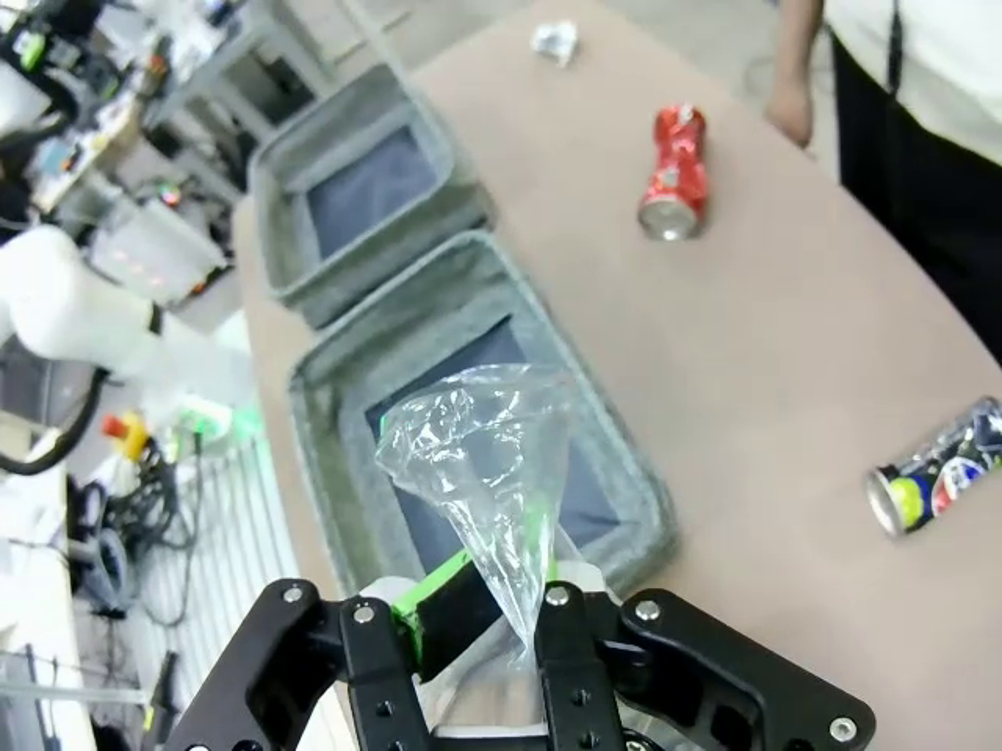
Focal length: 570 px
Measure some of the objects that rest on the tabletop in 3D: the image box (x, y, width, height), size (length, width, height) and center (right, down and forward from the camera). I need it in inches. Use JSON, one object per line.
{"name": "crushed red can", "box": [639, 103, 70, 138], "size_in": [4.9, 2.1, 1.9], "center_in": [6.2, -7.0, 18.4]}

